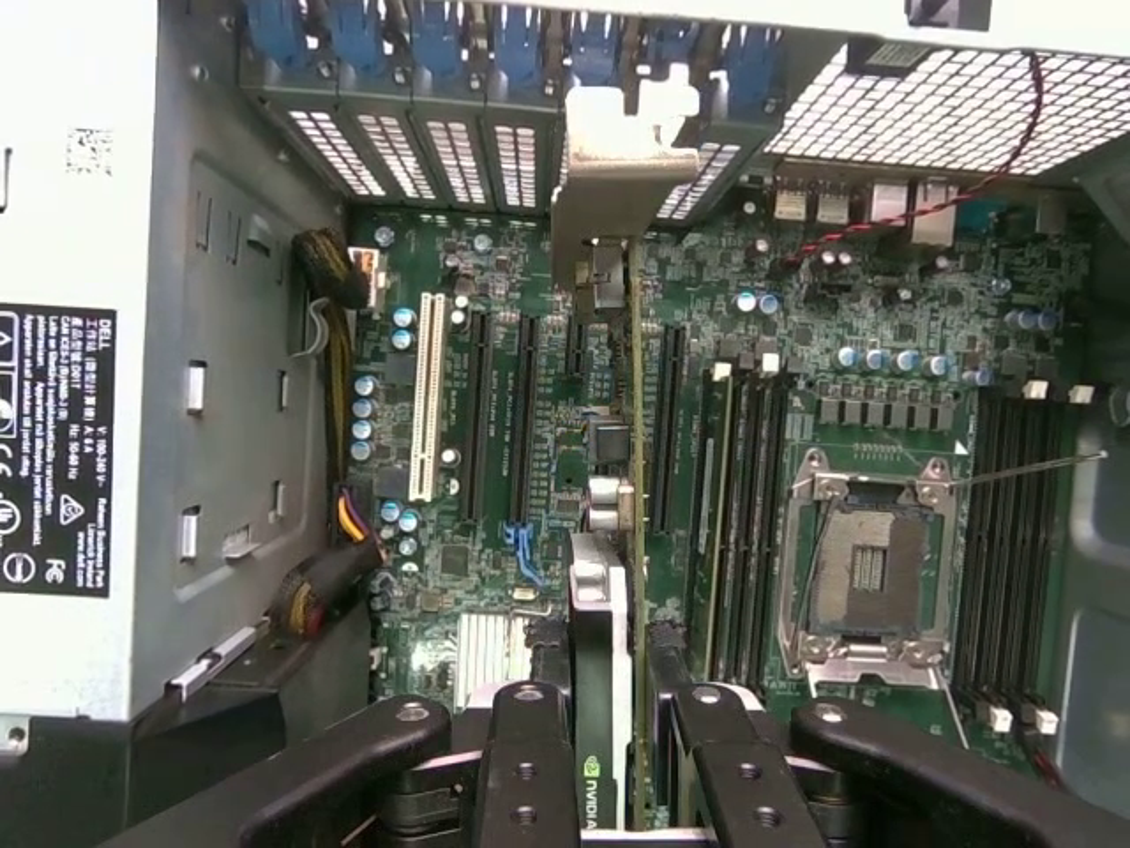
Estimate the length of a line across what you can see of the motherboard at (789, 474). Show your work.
True span ≈ 30.8 cm
Endpoints: (352, 457), (1054, 485)
Span in the image = sqrt((1054 - 352)^2 + (485 - 457)^2) = 703 px
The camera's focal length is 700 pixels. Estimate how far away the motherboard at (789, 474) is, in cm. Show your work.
Depth = focal length * true span / span in the image = 700 * 30.8 / 703 = 30.7 cm
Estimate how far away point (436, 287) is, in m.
0.30
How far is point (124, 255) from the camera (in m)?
0.15
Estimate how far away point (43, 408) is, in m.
0.15
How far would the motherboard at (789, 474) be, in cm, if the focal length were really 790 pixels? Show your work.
Depth = focal length * true span / span in the image = 790 * 30.8 / 703 = 34.6 cm
